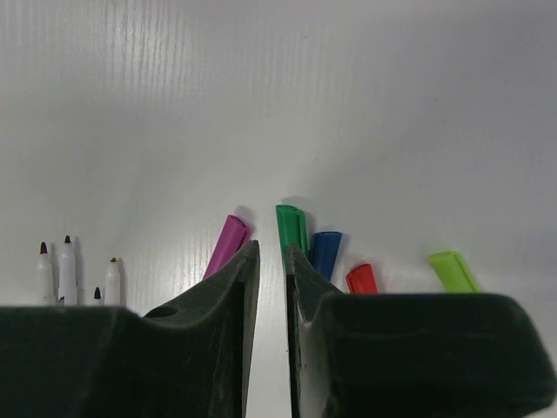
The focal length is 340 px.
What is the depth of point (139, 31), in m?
0.179
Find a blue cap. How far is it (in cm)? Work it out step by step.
Position in the image: (325, 243)
Opposite edges: (310, 250), (336, 257)
Size in the image = sqrt((336 - 310)^2 + (257 - 250)^2) = 27 px
True size ≈ 1.4 cm
Depth = focal length * true size / size in the image = 340 * 1.4 / 27 = 17.6 cm
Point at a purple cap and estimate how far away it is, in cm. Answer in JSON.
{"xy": [235, 235], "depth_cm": 18.2}
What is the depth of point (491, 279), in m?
0.172
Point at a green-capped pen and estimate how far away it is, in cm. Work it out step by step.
Position in the image: (449, 266)
Opposite edges: (441, 281), (467, 266)
Size in the image = sqrt((467 - 441)^2 + (281 - 266)^2) = 30 px
True size ≈ 1.5 cm
Depth = focal length * true size / size in the image = 340 * 1.5 / 30 = 17.0 cm
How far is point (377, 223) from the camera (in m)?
0.176
